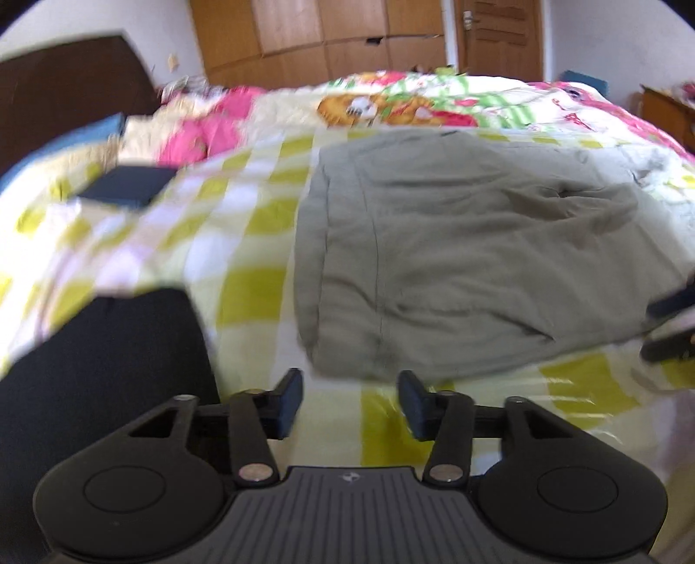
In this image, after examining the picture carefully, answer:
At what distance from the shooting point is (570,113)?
0.571 metres

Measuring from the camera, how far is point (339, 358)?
0.622 feet

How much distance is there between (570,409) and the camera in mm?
140

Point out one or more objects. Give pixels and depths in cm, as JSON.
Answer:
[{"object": "yellow-and-white checked sheet", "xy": [243, 226], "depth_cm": 30.8}, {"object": "dark folded garment", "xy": [100, 360], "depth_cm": 17.1}, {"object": "floral quilt", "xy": [413, 103], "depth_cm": 59.3}]

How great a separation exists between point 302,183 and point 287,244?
127 millimetres

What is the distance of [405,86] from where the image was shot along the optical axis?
81.5cm

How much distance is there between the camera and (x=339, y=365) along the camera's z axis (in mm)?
187

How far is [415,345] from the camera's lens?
0.632ft

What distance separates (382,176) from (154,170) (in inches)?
18.46

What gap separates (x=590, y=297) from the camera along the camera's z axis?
0.186m

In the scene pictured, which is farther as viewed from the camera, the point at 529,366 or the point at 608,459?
the point at 529,366

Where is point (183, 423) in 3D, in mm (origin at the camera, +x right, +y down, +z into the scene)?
(-45, 33, 74)

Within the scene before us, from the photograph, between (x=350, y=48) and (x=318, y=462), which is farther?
(x=350, y=48)

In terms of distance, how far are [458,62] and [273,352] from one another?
113.74 inches

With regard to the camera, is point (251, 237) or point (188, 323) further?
point (251, 237)

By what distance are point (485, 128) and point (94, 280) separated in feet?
2.069

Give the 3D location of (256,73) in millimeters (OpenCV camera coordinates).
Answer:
(-621, -1506, 1695)

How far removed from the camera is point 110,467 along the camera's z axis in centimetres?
4.9
